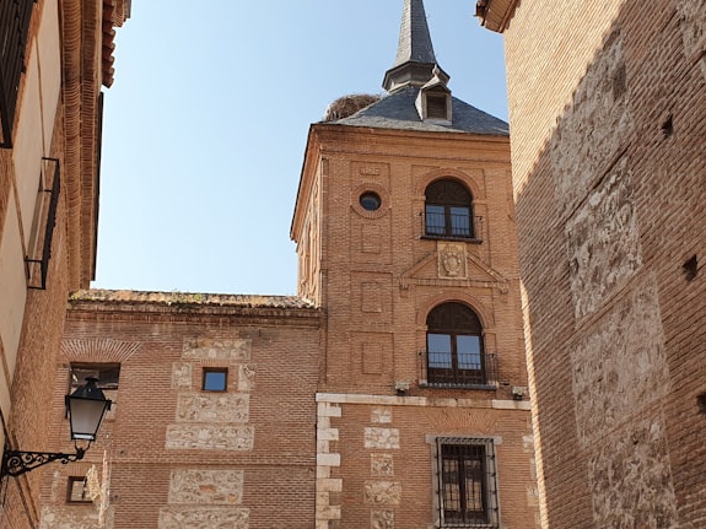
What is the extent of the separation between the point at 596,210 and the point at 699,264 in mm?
2007

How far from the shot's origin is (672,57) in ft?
27.7

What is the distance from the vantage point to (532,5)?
1218 centimetres

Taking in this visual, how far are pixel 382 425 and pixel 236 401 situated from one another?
108 inches

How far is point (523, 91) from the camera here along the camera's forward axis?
40.2ft

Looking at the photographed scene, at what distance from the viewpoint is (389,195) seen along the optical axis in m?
20.9

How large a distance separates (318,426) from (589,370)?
30.8 ft

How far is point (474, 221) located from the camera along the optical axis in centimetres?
2088

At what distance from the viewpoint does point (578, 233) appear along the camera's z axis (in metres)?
10.1

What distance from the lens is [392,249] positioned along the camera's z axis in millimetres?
20200

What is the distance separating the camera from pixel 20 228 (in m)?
7.10

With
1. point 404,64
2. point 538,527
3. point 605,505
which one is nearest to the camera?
point 605,505

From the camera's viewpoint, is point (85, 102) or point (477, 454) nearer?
point (85, 102)

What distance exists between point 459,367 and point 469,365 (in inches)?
8.6

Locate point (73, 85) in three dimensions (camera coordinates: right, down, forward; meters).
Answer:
(-2.58, -1.66, 9.16)

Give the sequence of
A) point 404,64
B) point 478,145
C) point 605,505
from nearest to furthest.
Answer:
point 605,505 < point 478,145 < point 404,64

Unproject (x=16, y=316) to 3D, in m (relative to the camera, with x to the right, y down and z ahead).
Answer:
(-2.51, 0.38, 7.48)

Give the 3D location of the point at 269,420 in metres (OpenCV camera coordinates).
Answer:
(-1.53, 2.87, 18.28)

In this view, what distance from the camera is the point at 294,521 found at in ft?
57.5

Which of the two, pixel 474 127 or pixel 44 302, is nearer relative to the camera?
pixel 44 302

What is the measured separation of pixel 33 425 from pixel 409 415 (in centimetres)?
943

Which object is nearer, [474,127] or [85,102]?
[85,102]

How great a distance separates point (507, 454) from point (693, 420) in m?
11.0
